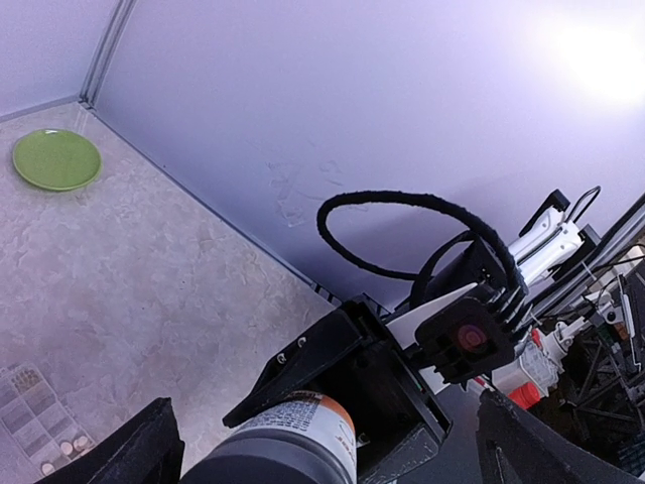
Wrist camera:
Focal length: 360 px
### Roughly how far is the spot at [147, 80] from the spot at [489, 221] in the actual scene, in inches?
27.6 inches.

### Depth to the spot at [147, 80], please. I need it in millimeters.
597 millimeters.

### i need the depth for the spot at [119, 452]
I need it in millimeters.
62 millimeters.

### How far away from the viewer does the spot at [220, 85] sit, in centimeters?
57.7 centimeters.

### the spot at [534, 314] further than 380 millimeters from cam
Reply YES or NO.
YES.

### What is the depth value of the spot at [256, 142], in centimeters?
61.4 centimeters.

